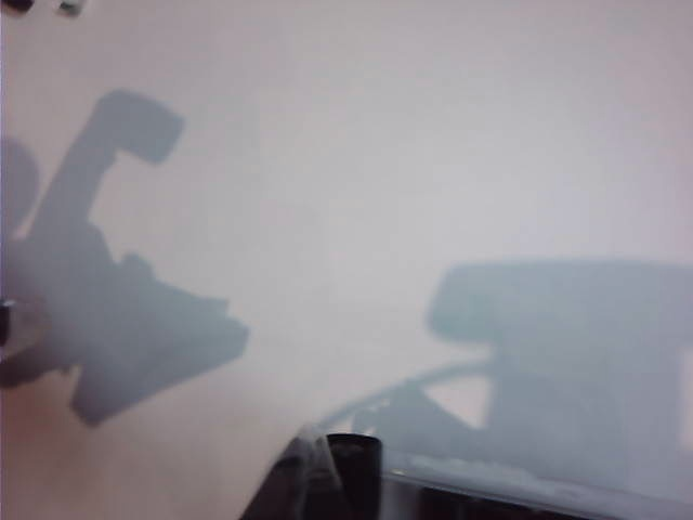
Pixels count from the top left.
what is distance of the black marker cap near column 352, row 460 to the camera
Depth: 0.115 m.
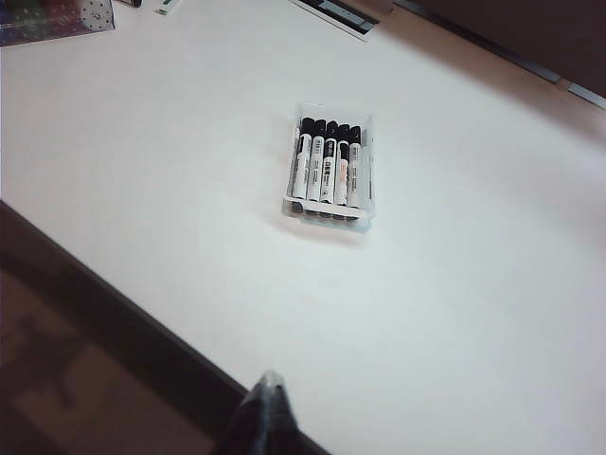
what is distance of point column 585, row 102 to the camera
Depth: 0.708 m.
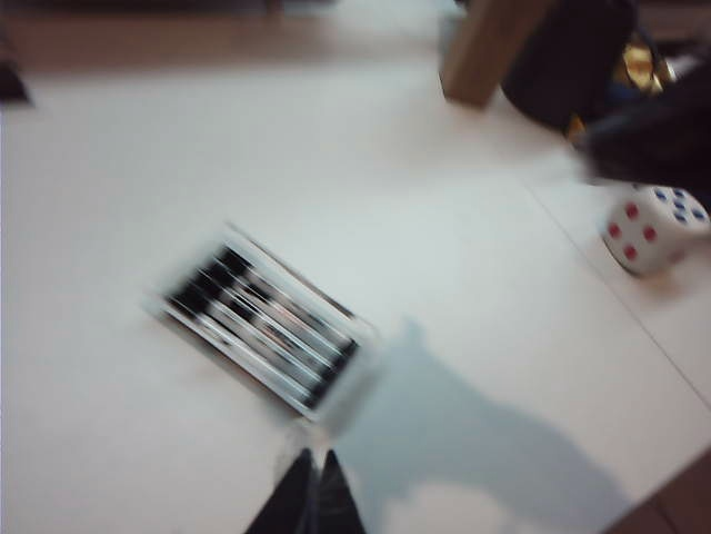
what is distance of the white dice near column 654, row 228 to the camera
Depth: 0.570 m.
